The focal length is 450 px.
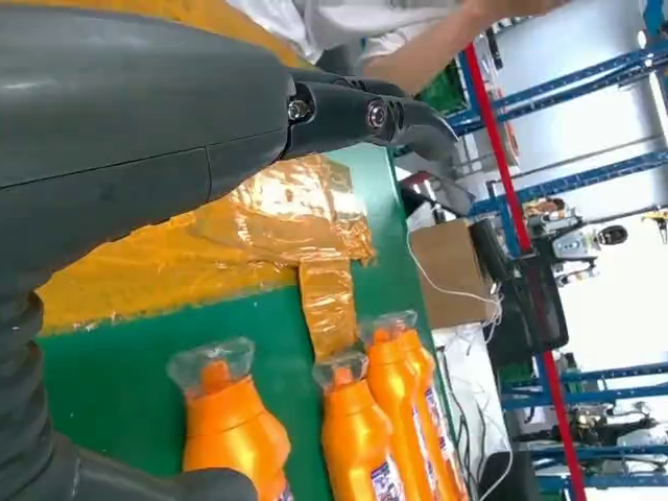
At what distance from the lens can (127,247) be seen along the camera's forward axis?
0.31 m

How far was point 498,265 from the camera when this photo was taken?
2.627 ft

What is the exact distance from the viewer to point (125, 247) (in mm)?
312

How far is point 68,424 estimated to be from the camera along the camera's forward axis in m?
0.26

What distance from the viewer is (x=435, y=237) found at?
0.83m
